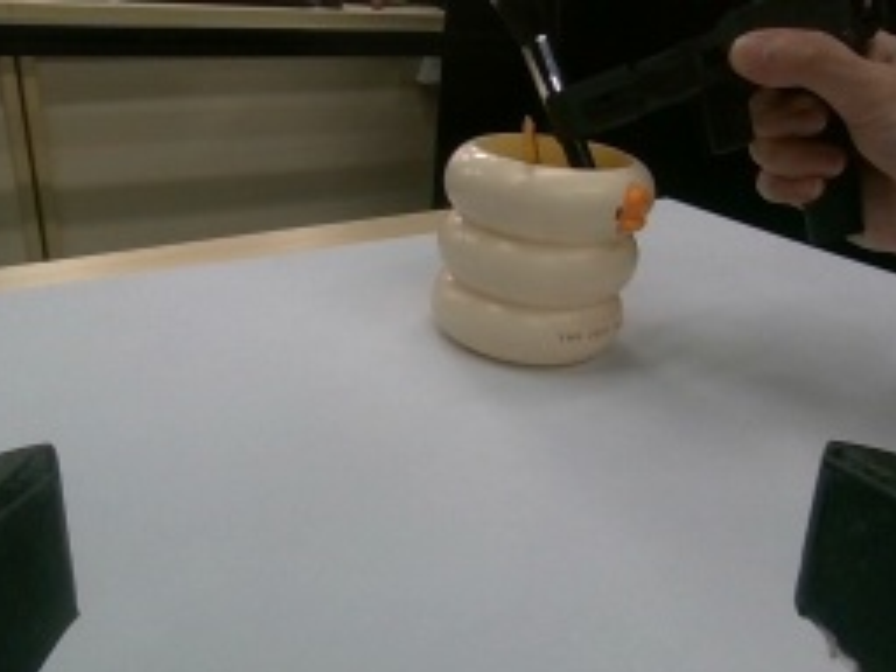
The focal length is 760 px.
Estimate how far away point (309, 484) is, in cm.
29.3
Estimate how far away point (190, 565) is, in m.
0.250
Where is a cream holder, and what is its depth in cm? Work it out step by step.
Position in the image: (540, 253)
Edge pixels: (437, 238), (635, 263)
Apparent size = sqrt((635 - 437)^2 + (263 - 238)^2) = 200 px
Real size: about 9.8 cm
Depth = focal length * real size / apparent size = 760 * 9.8 / 200 = 37.2 cm
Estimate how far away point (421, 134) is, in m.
1.961
